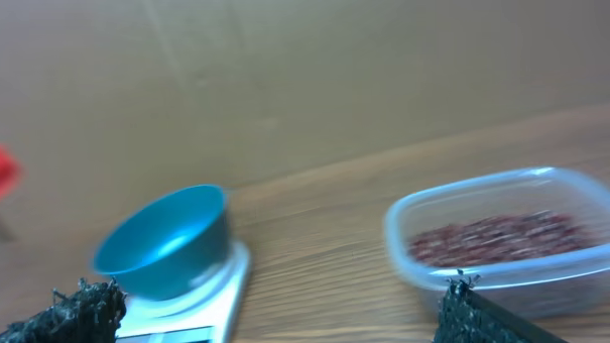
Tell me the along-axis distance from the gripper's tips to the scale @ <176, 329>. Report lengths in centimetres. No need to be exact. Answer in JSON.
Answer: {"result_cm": 17}
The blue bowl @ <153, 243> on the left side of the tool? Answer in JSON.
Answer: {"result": true}
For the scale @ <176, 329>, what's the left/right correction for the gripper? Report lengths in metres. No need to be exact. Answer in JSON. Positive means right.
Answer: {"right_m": -0.11}
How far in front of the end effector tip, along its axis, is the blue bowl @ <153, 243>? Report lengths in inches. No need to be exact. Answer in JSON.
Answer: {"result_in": 12}
